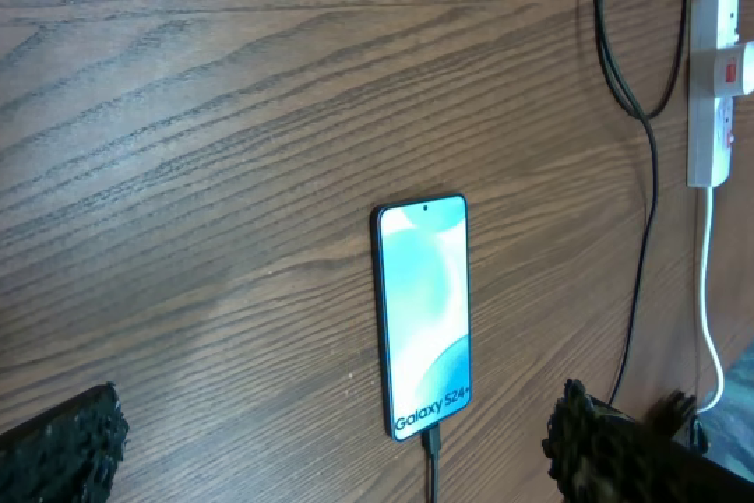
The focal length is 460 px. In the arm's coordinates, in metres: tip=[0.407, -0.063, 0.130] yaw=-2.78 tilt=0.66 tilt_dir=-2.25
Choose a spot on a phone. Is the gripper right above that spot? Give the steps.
Phone: pixel (420, 228)
Going straight down, the gripper lands at: (174, 288)
Gap right in the image ≈ 0.147 m
Gap up in the image ≈ 0.022 m
Image right, in the arm's axes = (cos(yaw), sin(yaw)) = (cos(-2.78), sin(-2.78)) = (-0.935, -0.354)
Image up, in the arm's axes = (-sin(yaw), cos(yaw)) = (0.354, -0.935)
Move = gap right × image right + gap up × image up = 0.147 × (-0.935, -0.354) + 0.022 × (0.354, -0.935) = (-0.130, -0.073) m
New position = tip + move = (0.407, -0.063) + (-0.130, -0.073) = (0.277, -0.136) m
Distance to move = √((-0.130)² + (-0.073)²) = 0.149 m
Lined up (within 0.02 m)? 0.149 ≥ 0.02, so no
